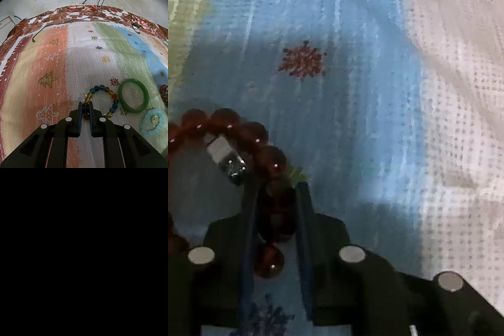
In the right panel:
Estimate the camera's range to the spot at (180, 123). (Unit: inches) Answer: It's about 4.9 inches away.
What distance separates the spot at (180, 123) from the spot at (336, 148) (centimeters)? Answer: Close to 6.7 centimeters.
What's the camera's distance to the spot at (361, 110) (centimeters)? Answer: 14.2 centimeters or so.
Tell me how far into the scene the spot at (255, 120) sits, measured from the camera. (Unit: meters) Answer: Around 0.131 meters.
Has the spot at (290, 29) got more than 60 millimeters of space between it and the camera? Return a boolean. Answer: true
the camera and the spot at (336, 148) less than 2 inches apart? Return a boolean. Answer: false
